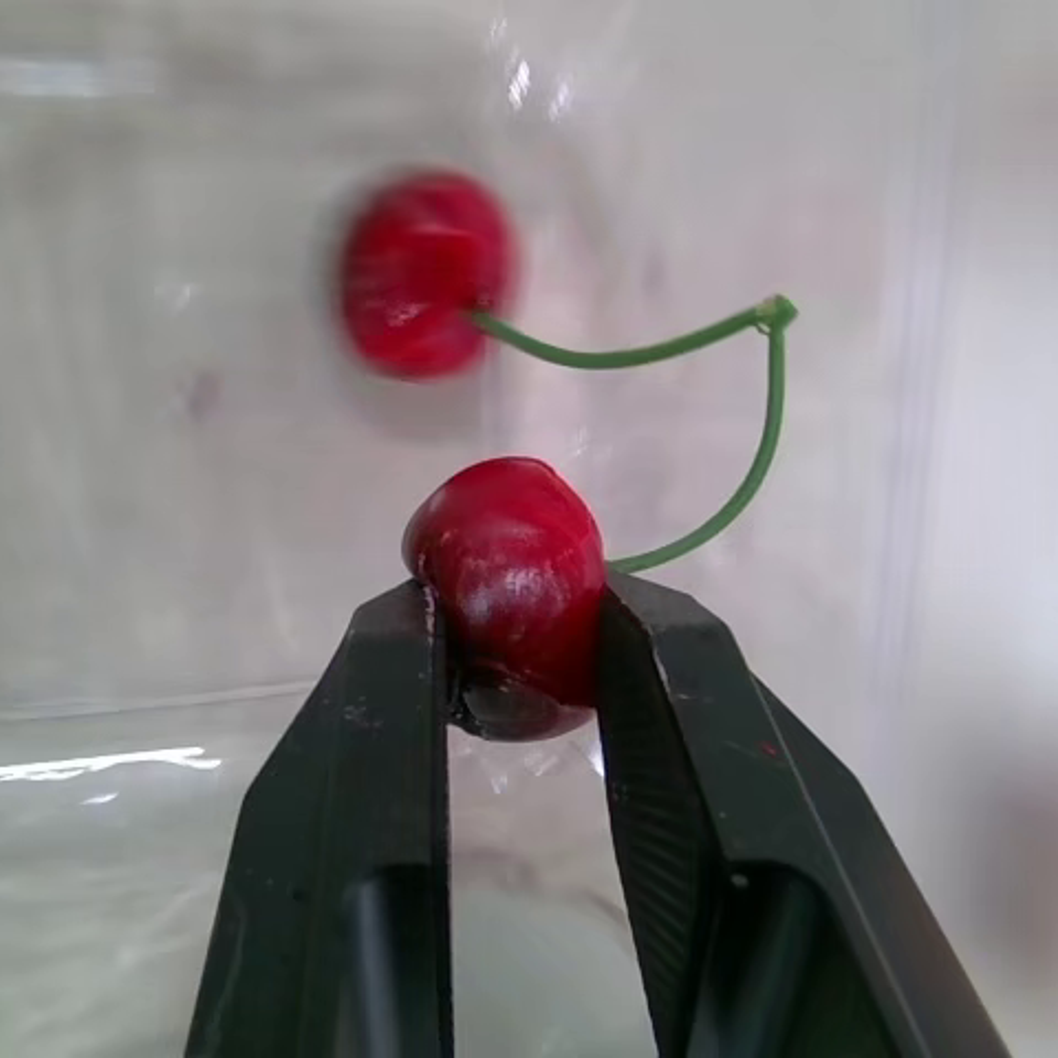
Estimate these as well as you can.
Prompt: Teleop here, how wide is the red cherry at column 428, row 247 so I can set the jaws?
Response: 2.8cm wide.

